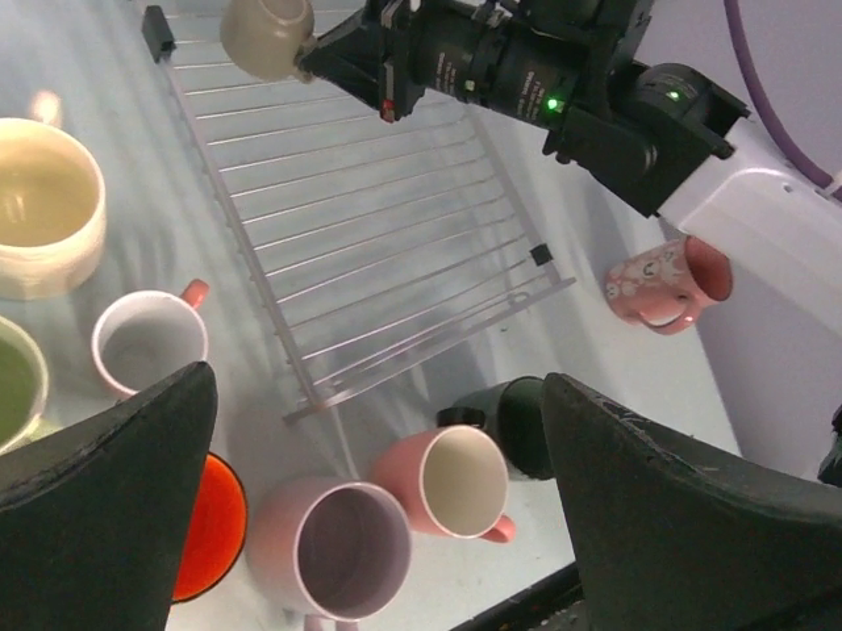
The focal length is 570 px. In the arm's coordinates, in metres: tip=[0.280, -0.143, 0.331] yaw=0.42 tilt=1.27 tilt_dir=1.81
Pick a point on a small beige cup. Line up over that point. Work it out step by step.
Small beige cup: at (24, 272)
Spot straight below the gripper: (165, 471)
Offset right in the picture ≈ -0.109 m
Offset up in the picture ≈ 0.114 m
Picture right, in the arm's axes = (cos(yaw), sin(yaw)) = (cos(0.42), sin(0.42)) = (0.913, 0.408)
Picture up, in the arm's axes = (-sin(yaw), cos(yaw)) = (-0.408, 0.913)
Move = offset right × picture right + offset up × picture up = -0.109 × (0.913, 0.408) + 0.114 × (-0.408, 0.913) = (-0.146, 0.060) m
Target = tip + move = (0.280, -0.143) + (-0.146, 0.060) = (0.134, -0.083) m
Distance to move = √((-0.146)² + 0.060²) = 0.158 m
Lined up to begin with (within 0.02 m)? 0.158 ≥ 0.02, so no
